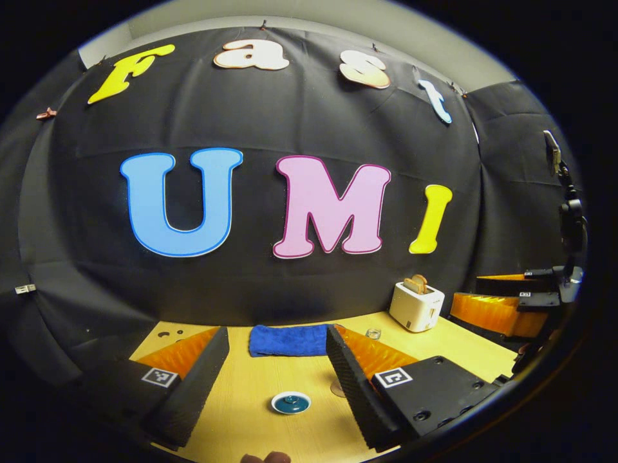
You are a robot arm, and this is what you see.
Would you say the table located at <260, 386> or the towel located at <289, 340> is farther from the camera? Answer: towel
depth from camera for the surface at <336, 176>
[meters] Number only. Answer: 0.523
Estimate the real-world distance between the toaster located at <416, 305> and the towel located at <289, 340>. [meters] Number only. Answer: 0.430
Find the depth of the toaster located at <416, 305>. [meters] Number only. Answer: 0.570
Work out how far the surface at <284, 122> is from the camera's viewpoint. [meters] Number only. Answer: 0.463
Depth estimate for the surface at <257, 248>, please. [meters] Number only. Answer: 0.510
